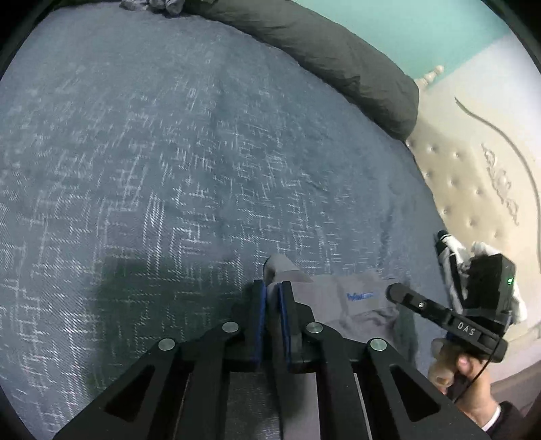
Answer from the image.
Estimate the camera's range to the spot at 261,167. Use a full sentence.
The picture puts the spot at 261,167 at a depth of 184mm.

What distance separates the spot at 383,231 from the camera? Use a full sentence.
The distance from the camera to the spot at 383,231 is 298mm.

Give an estimate of the distance between the spot at 383,231 and the spot at 217,283. Use a full sentence.
The spot at 383,231 and the spot at 217,283 are 279mm apart.

Of the spot at 163,111 and the spot at 136,275, which is a longer way from the camera? Use a full sentence.
Of the spot at 163,111 and the spot at 136,275, the more remote from the camera is the spot at 163,111.

Measure the straight-line distance from the spot at 136,275 to the spot at 430,215. Use a full sentence.
The spot at 136,275 and the spot at 430,215 sit about 855mm from each other.

I'm checking: the spot at 430,215 further than 340mm from the camera? True or false?
true

How distant is the spot at 163,111 from the spot at 261,167? Use a full sentence.
The 3D distance between the spot at 261,167 and the spot at 163,111 comes to 105mm.

